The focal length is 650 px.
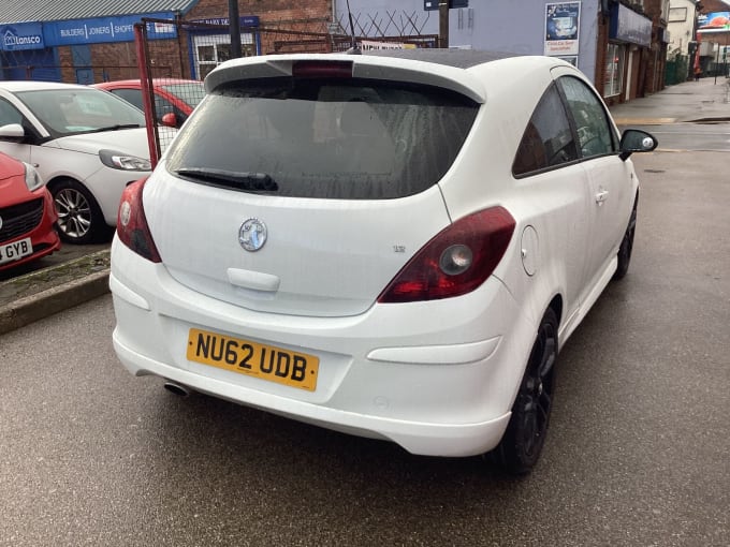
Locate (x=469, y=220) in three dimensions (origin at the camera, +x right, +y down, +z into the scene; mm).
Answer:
(348, -177, 2174)

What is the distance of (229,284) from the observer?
7.85 ft

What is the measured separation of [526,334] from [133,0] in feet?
92.4

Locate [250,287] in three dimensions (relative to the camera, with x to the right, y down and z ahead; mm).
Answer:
(-409, 52, 2334)

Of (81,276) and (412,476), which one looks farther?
(81,276)

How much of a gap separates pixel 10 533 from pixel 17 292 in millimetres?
2617

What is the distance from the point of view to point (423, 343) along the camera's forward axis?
83.2 inches

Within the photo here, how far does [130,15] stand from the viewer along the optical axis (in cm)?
2491

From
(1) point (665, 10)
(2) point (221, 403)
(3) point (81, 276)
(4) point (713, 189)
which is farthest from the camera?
(1) point (665, 10)

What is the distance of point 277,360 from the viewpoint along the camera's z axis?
2.30 meters

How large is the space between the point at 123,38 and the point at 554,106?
25690mm

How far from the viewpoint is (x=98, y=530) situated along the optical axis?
2.38m

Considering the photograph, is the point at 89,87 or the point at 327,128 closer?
the point at 327,128

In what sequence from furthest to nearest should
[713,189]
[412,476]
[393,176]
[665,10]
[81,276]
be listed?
[665,10] > [713,189] > [81,276] > [412,476] > [393,176]

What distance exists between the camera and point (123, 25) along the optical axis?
82.0ft

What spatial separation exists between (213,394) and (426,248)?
0.99 meters

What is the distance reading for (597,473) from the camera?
266 centimetres

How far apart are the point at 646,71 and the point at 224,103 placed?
1557 inches

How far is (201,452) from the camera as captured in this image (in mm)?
2857

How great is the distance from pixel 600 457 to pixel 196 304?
179 centimetres

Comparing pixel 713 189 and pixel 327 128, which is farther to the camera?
pixel 713 189

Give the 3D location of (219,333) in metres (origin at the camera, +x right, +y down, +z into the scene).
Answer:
(-0.53, 0.22, 2.40)

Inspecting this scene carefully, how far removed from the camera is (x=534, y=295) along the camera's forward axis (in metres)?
2.42
